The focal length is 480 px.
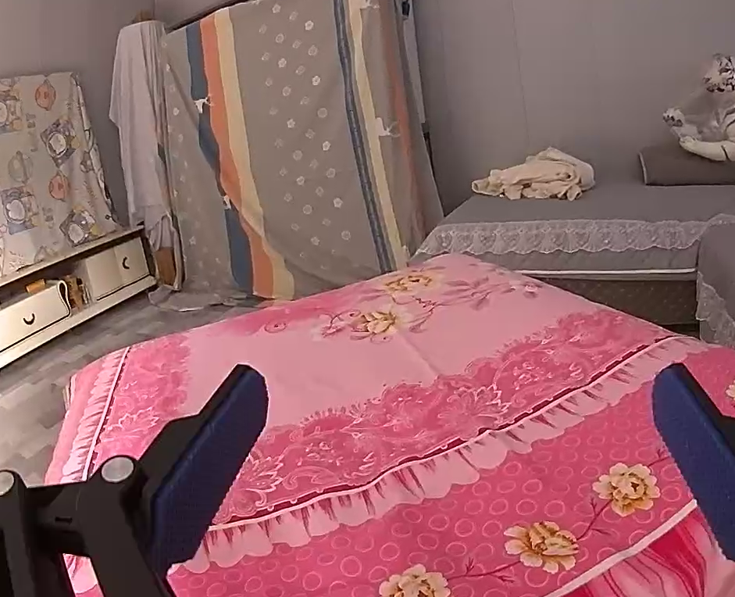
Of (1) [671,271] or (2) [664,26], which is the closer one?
(1) [671,271]

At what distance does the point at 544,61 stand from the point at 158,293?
2.710 meters

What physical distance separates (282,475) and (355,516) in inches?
3.69

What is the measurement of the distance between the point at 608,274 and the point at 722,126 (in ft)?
3.540

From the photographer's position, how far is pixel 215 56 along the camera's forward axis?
90.94 inches

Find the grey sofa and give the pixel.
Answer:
(619, 200)

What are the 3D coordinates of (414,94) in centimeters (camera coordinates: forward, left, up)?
(215.8, -20.4, 97.8)

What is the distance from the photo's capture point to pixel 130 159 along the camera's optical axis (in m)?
2.869

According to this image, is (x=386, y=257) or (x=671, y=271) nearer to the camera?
(x=671, y=271)

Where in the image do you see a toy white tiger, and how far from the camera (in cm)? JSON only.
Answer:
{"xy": [729, 122], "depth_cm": 159.0}

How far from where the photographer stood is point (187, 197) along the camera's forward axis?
2.740m

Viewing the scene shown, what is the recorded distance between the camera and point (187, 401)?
565mm

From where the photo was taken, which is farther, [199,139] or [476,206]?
[199,139]

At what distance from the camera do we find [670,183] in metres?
1.770

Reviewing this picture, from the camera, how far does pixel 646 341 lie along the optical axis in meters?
0.470

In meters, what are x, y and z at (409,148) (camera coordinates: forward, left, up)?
(2.095, -0.181, 0.678)

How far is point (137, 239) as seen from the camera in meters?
2.982

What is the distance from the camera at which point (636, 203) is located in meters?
1.572

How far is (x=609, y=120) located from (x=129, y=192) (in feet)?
9.819
